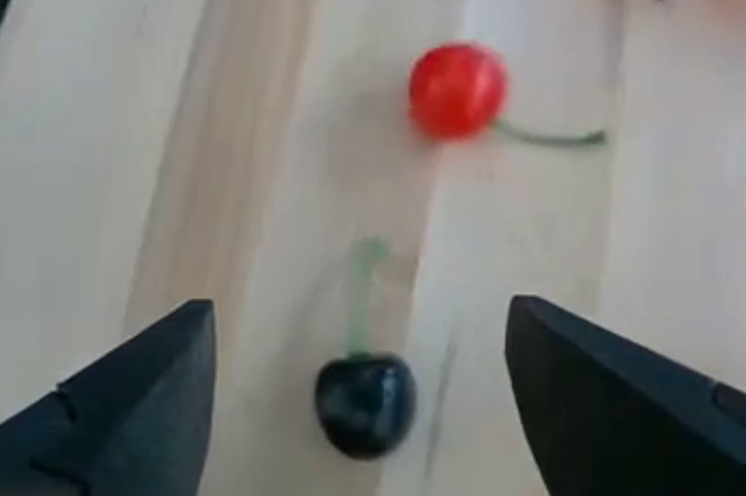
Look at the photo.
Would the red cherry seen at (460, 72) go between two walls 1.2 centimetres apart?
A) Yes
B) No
B
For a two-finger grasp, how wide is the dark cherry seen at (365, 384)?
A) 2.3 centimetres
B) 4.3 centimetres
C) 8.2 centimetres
A
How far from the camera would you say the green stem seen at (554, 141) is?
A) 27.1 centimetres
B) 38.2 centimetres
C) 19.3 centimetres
C
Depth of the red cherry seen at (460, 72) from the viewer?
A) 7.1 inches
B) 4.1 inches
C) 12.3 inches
A
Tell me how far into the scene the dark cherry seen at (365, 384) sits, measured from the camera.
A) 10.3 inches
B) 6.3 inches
B
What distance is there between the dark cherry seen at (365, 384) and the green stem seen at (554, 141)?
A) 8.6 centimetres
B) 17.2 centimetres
A
